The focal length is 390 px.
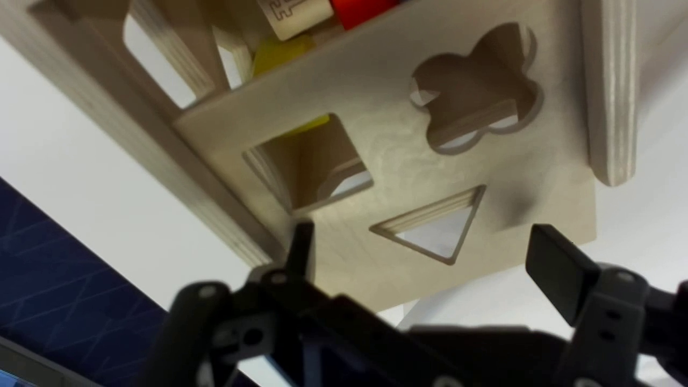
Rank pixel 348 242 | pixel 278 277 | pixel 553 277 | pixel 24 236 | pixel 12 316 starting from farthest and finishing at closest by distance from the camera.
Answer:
pixel 12 316 > pixel 24 236 > pixel 348 242 > pixel 553 277 > pixel 278 277

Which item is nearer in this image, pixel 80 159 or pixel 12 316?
pixel 80 159

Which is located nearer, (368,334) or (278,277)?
(368,334)

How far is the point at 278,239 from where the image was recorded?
0.16 m

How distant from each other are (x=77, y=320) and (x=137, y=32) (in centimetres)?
184.5

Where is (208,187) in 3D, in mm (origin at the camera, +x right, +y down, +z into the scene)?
(-47, -3, 134)

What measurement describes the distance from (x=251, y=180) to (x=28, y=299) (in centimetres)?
187.6

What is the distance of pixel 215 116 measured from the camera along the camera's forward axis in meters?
0.12

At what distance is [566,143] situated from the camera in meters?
0.14

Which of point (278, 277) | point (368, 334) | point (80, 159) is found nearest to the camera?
point (368, 334)

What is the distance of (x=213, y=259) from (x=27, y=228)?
136.4 cm

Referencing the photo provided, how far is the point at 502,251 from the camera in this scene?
0.18 meters

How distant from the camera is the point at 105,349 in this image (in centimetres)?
179.1

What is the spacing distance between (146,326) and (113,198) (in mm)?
1693

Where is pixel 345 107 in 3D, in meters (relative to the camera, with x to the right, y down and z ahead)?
(0.000, -0.028, 0.128)

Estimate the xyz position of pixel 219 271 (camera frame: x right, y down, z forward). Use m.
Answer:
(-0.114, 0.068, 0.354)

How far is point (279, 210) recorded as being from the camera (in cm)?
15.3

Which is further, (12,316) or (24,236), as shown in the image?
(12,316)

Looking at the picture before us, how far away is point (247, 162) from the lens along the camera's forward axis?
0.457 ft

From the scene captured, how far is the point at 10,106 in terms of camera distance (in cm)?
24.6

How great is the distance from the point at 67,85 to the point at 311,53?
64mm

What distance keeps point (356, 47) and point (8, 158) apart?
0.909 feet

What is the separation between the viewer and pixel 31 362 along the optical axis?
172.1 centimetres
